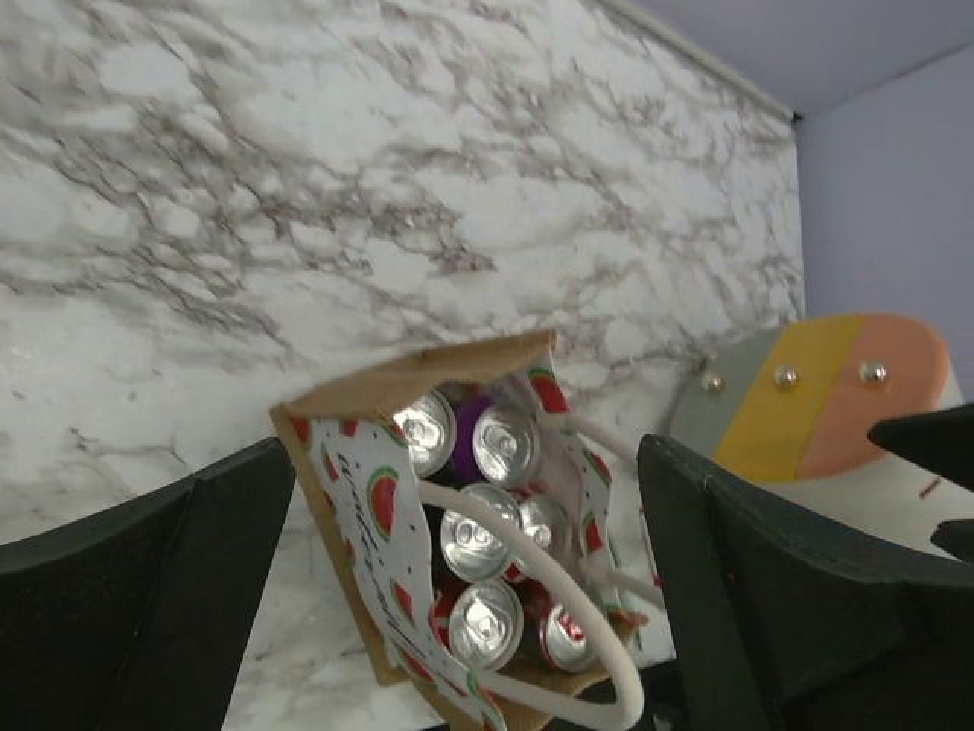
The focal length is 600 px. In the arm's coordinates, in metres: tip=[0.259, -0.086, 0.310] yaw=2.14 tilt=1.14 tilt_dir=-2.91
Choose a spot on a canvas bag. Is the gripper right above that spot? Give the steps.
Canvas bag: at (343, 440)
Spot straight below the gripper: (212, 459)
Gap right in the picture: about 0.053 m
Gap up in the picture: about 0.010 m
Picture right, in the arm's axes = (cos(yaw), sin(yaw)) = (cos(2.14), sin(2.14)) = (-0.539, 0.842)
Picture up, in the arm's axes = (-sin(yaw), cos(yaw)) = (-0.842, -0.539)
Move = gap right * picture right + gap up * picture up = 0.053 * (-0.539, 0.842) + 0.010 * (-0.842, -0.539) = (-0.037, 0.039) m
Goal = tip + move = (0.259, -0.086) + (-0.037, 0.039) = (0.222, -0.047) m
Length of the move = sqrt((-0.037)^2 + 0.039^2) = 0.054 m
Lined up (within 0.02 m)? 0.054 >= 0.02, so no
